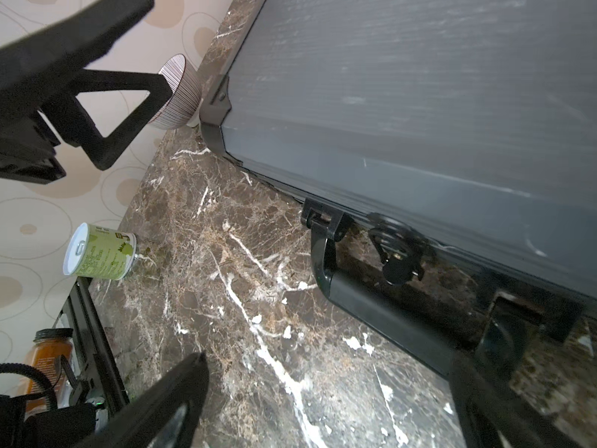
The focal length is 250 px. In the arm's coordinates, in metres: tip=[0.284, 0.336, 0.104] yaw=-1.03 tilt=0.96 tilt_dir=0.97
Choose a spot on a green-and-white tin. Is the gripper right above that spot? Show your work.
Green-and-white tin: at (102, 249)
Where the gripper would land: (399, 350)
Error right in the picture: about -0.418 m
Error up in the picture: about 0.111 m
Picture right, in the arm's axes = (cos(yaw), sin(yaw)) = (cos(-1.03), sin(-1.03)) = (0.515, -0.857)
Picture up, in the arm's axes = (-sin(yaw), cos(yaw)) = (0.857, 0.515)
Move = error right * picture right + error up * picture up = -0.418 * (0.515, -0.857) + 0.111 * (0.857, 0.515) = (-0.120, 0.415) m
Goal = tip + move = (0.284, 0.336) + (-0.120, 0.415) = (0.164, 0.751) m
Length of the move = sqrt((-0.120)^2 + 0.415^2) = 0.432 m
Lined up (within 0.02 m)? 0.432 >= 0.02, so no
